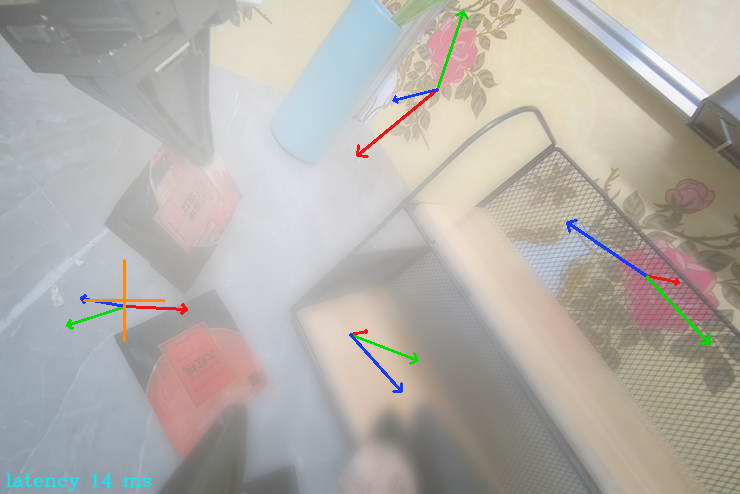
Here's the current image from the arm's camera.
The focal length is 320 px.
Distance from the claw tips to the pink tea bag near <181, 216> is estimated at sixteen centimetres.
